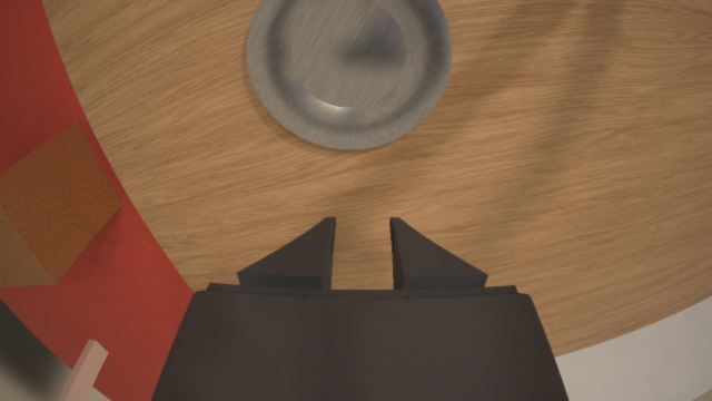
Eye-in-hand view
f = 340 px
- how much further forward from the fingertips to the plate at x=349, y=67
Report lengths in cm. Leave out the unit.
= 19.7
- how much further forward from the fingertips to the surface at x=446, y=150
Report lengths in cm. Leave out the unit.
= 19.8
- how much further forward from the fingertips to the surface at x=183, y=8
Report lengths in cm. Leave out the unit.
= 20.5
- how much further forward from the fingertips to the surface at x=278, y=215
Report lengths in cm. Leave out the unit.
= 20.3
